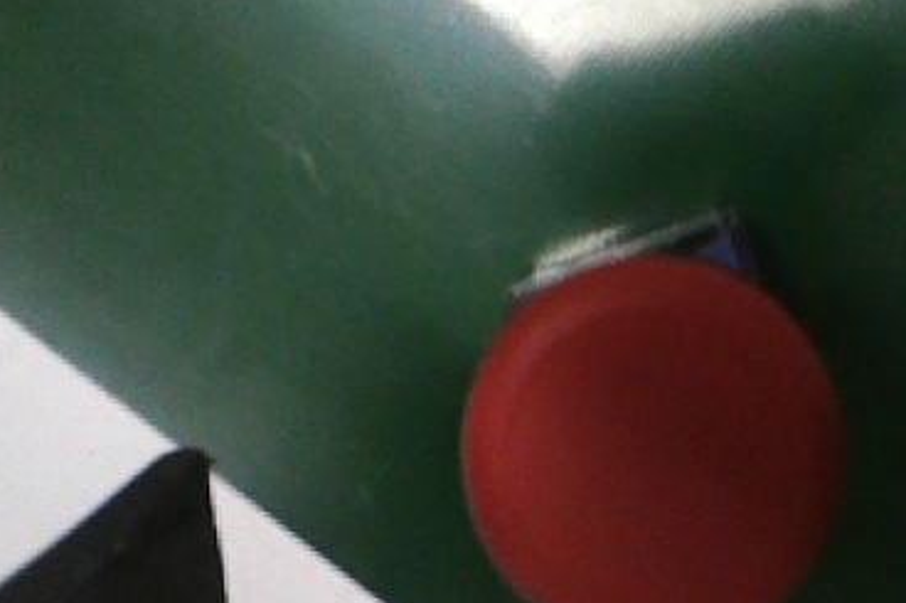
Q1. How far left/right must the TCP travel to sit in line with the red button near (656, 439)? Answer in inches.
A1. right by 0.3 inches

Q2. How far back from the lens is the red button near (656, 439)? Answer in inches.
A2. 5.2 inches

